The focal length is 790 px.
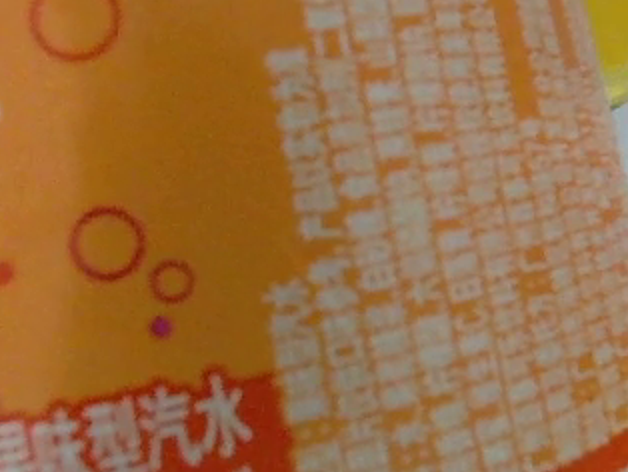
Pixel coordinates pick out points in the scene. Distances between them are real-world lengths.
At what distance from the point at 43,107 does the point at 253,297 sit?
0.017 meters

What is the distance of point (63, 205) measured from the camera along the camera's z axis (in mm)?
50

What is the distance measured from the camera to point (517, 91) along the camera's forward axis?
6.0 centimetres

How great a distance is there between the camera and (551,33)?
2.48 inches

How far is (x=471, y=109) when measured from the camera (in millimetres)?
57

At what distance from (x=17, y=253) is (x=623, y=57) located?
7.7cm

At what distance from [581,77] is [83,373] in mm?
45

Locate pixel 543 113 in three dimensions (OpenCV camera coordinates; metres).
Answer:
(0.018, -0.010, 0.061)

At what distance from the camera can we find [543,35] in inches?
2.46

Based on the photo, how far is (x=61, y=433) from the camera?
0.050 meters

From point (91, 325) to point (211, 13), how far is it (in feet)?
0.069

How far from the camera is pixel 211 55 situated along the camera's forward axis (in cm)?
5.1

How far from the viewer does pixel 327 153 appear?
53 millimetres

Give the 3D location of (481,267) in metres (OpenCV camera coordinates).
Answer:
(0.012, 0.002, 0.055)

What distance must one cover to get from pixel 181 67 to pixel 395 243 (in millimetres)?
18

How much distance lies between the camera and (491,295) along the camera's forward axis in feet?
0.180

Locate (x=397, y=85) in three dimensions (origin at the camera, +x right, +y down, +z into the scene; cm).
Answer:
(0.6, -1.1, 5.6)
